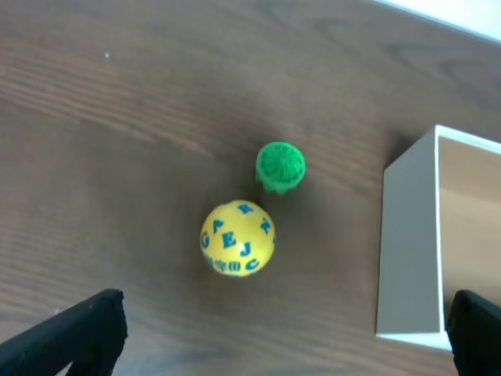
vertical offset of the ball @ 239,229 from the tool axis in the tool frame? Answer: Shift 77 millimeters down.
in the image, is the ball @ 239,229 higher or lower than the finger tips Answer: In the image, the ball @ 239,229 appears higher than the finger tips.
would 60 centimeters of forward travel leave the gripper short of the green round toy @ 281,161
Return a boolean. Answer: False
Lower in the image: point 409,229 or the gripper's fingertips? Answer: In the image, the gripper's fingertips appear lower than point 409,229.
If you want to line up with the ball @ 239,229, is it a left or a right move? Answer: Left.
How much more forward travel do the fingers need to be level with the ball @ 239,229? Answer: 159 millimeters.
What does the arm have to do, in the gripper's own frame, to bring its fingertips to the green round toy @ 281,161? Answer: Left: 1 millimeter, down: 57 millimeters, forward: 256 millimeters.
